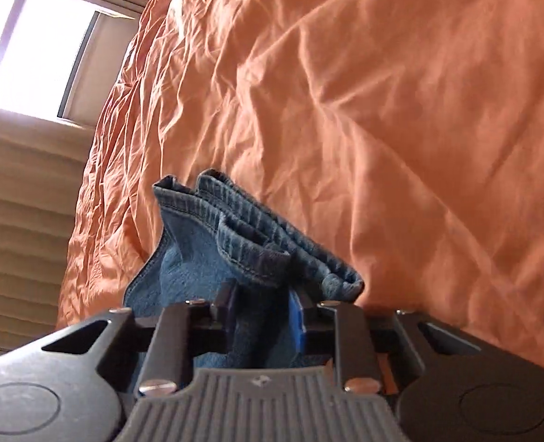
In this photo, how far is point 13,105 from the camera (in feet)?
4.458

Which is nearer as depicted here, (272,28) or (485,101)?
(485,101)

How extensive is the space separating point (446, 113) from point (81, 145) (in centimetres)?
165.5

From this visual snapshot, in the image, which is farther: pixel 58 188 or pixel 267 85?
pixel 58 188

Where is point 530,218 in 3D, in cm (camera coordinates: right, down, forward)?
(7.4, 0.0, 8.1)

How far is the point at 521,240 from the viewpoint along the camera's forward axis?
0.083 metres

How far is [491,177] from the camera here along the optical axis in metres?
0.092

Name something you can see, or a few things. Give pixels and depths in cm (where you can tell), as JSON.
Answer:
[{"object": "sheet", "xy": [428, 99], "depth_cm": 11.1}, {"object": "pants", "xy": [247, 235]}]

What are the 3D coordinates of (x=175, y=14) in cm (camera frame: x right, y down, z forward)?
(-15.6, -33.3, 48.6)

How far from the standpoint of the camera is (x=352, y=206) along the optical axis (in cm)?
14.0

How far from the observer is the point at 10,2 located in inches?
44.90

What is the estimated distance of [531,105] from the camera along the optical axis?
8.1 centimetres

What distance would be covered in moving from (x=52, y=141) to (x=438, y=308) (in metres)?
1.681

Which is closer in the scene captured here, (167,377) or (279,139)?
(167,377)

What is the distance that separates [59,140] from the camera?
1372mm

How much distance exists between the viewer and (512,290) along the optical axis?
0.271 feet

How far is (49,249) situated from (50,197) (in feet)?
0.930

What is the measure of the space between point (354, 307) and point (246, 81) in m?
0.167
